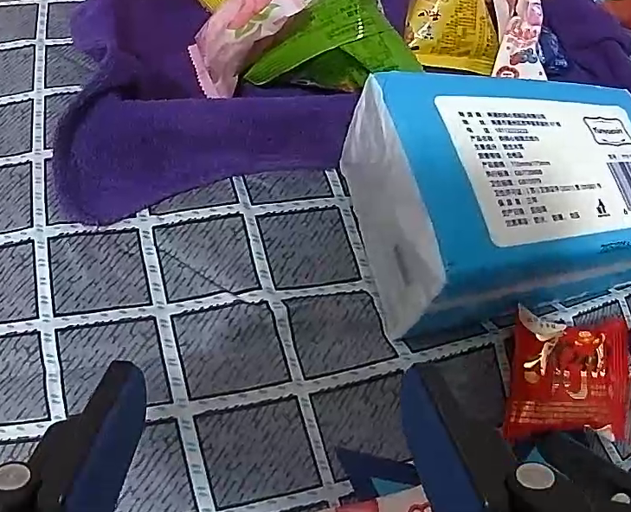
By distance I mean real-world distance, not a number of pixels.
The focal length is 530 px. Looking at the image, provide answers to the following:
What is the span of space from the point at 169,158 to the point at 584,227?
6.28 inches

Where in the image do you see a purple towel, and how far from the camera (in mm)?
(159, 147), 192 mm

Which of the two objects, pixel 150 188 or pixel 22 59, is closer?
pixel 150 188

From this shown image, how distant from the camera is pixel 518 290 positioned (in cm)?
18.8

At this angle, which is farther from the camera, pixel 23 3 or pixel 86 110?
pixel 23 3

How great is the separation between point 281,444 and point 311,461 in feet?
0.038

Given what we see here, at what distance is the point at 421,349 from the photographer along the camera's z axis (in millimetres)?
199

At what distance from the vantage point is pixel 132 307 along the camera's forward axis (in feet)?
0.606

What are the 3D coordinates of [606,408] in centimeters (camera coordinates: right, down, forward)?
(12.2, 6.4, 19.3)

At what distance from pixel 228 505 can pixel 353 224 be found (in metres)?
0.124

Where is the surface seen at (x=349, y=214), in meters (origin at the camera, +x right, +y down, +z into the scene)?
(0.014, -0.018, 0.227)

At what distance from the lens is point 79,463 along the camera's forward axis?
7.6 cm

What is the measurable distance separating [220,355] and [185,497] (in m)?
0.052

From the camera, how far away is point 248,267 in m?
0.203

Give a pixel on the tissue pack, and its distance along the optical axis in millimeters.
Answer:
(524,189), 179 millimeters

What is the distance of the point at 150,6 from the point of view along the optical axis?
0.242 metres

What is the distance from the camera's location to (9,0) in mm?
243

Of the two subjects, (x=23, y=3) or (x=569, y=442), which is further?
(x=23, y=3)

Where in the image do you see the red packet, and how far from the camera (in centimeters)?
(567, 379), 19.3 centimeters

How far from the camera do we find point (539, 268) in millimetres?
175
